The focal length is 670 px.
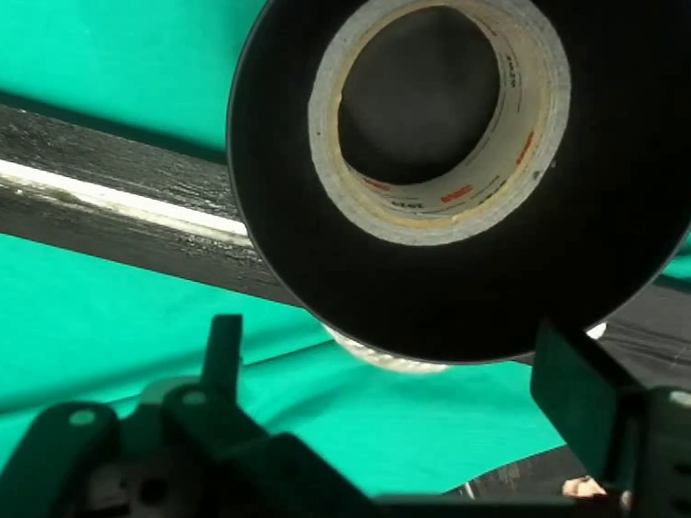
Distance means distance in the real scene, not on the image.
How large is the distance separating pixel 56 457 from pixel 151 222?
8.53 inches

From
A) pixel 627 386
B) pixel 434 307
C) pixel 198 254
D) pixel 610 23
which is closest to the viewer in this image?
pixel 627 386

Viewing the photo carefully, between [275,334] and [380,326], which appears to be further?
[275,334]

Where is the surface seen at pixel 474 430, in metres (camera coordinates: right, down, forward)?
(0.079, 0.107, 0.428)

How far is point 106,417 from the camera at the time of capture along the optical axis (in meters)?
0.111

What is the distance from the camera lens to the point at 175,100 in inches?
11.39

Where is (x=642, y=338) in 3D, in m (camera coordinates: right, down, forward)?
(0.152, 0.042, 0.368)

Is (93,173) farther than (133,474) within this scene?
Yes

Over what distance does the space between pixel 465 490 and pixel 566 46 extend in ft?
1.023

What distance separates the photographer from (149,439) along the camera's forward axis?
112 mm

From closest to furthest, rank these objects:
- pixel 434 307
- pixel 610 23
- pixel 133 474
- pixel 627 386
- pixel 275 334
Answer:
1. pixel 133 474
2. pixel 627 386
3. pixel 610 23
4. pixel 434 307
5. pixel 275 334

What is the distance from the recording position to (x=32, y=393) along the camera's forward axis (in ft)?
1.287

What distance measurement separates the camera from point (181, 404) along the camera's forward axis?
114 mm

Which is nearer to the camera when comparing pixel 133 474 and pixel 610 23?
pixel 133 474

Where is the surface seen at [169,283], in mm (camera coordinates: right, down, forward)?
(-93, 13, 345)

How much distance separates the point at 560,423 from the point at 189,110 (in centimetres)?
20.5

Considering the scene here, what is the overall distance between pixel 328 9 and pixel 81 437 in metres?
0.184

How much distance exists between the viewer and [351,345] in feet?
1.208

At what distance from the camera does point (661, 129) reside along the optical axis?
25.4cm

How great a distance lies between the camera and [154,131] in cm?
29.6

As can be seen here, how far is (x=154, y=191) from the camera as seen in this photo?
11.55 inches

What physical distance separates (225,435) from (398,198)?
0.686 ft

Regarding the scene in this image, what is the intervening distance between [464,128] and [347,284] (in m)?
0.085
